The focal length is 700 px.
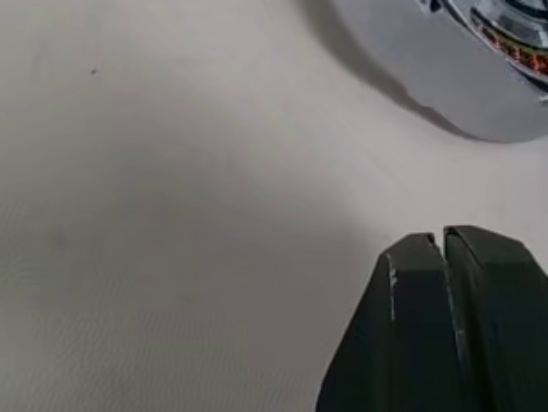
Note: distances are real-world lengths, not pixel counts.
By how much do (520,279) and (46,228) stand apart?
84 millimetres

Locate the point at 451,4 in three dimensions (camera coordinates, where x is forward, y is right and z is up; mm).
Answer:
(133, 35, 40)

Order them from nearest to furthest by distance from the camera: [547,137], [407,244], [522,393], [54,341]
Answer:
[522,393]
[407,244]
[54,341]
[547,137]

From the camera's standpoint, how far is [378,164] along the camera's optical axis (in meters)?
0.149

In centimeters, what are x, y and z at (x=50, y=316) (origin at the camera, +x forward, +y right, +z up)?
(12.1, -3.6, -1.8)

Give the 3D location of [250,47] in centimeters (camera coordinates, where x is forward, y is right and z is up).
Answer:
(15.2, -0.5, 3.5)

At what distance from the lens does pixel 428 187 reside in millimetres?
150

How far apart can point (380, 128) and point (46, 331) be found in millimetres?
78

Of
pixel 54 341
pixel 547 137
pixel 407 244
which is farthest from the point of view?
pixel 547 137

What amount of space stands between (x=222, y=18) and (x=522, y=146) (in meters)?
0.076

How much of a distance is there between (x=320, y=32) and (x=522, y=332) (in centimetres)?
10.7

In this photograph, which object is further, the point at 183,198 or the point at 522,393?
the point at 183,198

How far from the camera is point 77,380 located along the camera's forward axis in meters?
0.118

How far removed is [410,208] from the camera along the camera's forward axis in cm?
14.7

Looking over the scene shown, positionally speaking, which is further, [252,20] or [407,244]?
[252,20]

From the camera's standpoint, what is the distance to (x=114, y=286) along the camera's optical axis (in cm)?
12.5

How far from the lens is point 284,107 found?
0.488ft

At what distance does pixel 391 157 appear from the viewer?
15.1cm

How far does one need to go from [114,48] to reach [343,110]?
4.9 centimetres

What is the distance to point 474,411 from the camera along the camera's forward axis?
0.063m

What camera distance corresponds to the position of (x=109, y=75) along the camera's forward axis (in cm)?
14.1
